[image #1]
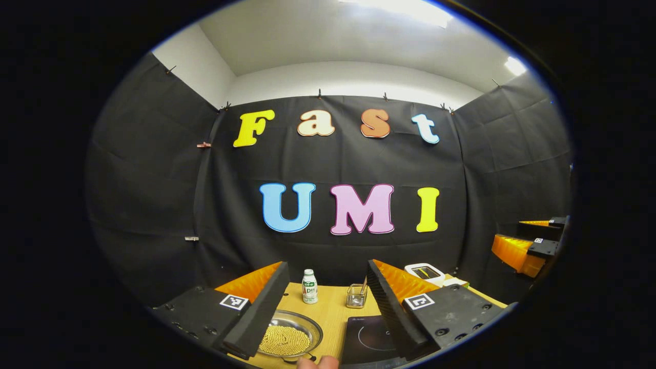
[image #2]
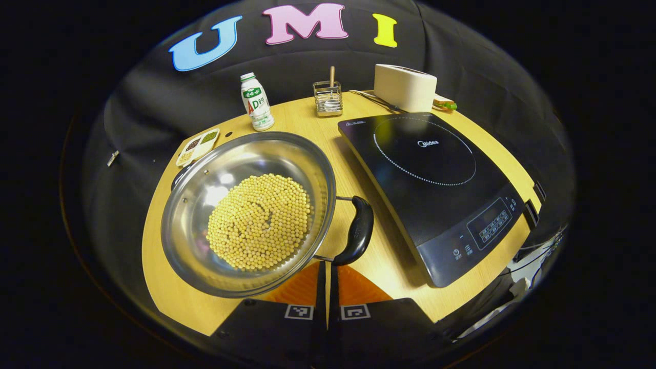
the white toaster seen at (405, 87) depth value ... 13.4 inches
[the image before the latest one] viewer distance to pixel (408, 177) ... 34.8 inches
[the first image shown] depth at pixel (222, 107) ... 42.7 inches
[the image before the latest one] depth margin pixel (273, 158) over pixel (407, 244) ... 4.9 inches
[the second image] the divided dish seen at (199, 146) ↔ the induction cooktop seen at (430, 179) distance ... 23.6 inches
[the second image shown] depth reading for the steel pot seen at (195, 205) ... 8.7 inches
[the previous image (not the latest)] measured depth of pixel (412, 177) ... 34.7 inches
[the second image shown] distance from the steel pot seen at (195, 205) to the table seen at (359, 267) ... 11.3 inches
